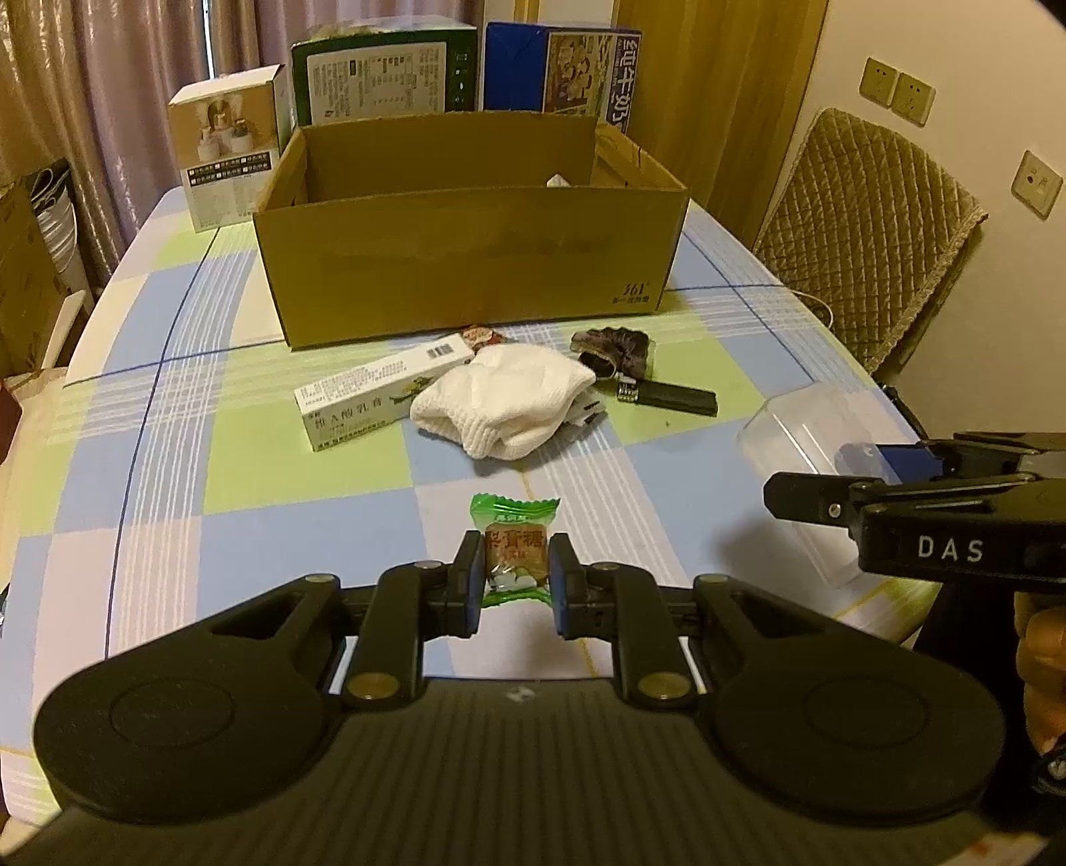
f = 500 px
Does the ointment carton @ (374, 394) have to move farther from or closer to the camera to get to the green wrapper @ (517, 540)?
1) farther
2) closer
2
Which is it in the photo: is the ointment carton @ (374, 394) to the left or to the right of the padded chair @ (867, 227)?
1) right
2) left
2
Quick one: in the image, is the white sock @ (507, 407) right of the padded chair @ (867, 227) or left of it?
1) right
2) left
2
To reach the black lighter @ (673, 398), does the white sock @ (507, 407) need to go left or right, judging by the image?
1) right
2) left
1
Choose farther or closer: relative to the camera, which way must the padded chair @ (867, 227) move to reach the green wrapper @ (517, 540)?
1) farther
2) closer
2
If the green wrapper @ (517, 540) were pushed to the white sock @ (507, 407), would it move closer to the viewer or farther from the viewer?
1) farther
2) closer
1
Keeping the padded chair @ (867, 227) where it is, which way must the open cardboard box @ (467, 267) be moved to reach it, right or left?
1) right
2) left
1
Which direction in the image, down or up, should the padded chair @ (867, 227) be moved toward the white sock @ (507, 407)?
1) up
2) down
2
